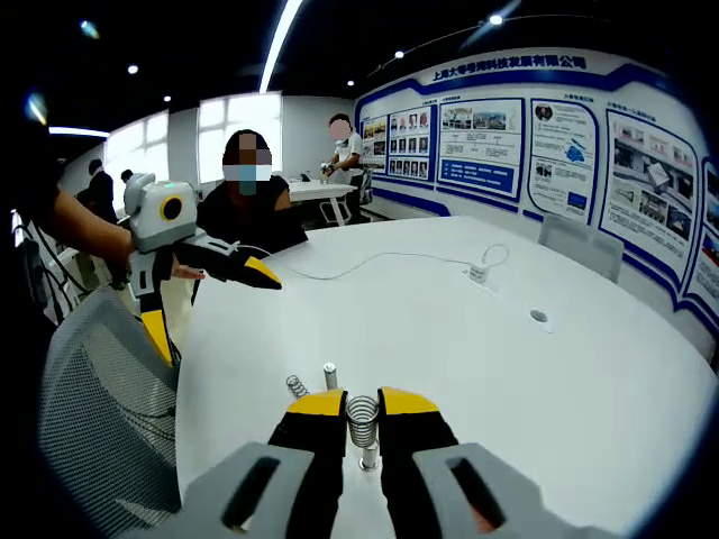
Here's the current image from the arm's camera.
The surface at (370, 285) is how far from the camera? 18.6 in
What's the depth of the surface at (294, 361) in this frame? 11.4 in
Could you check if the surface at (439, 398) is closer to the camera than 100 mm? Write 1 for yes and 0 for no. 0
